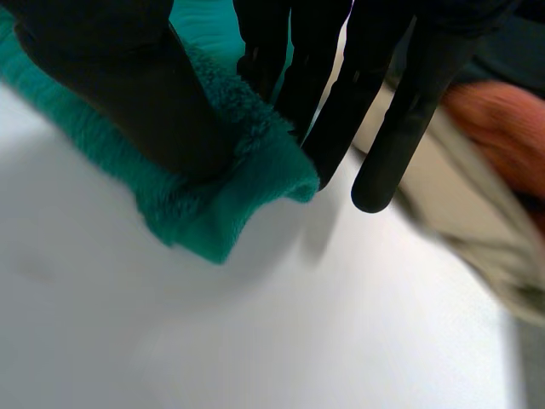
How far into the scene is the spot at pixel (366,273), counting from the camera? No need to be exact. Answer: 6 inches
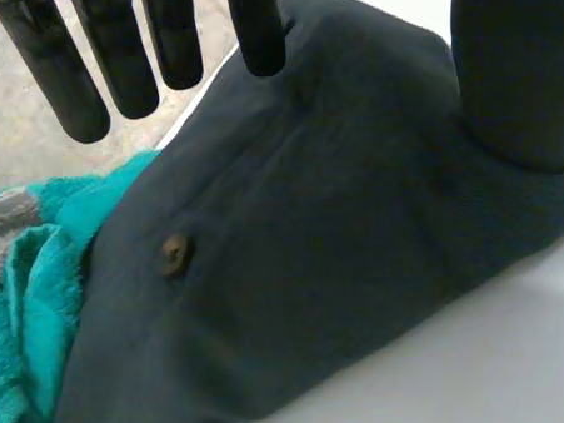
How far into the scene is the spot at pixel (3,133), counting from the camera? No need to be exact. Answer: 16 inches
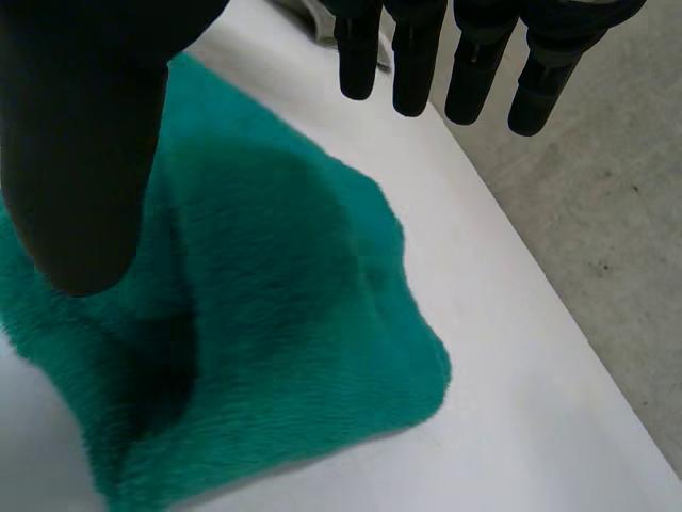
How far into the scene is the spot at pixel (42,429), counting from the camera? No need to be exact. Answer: 6 inches
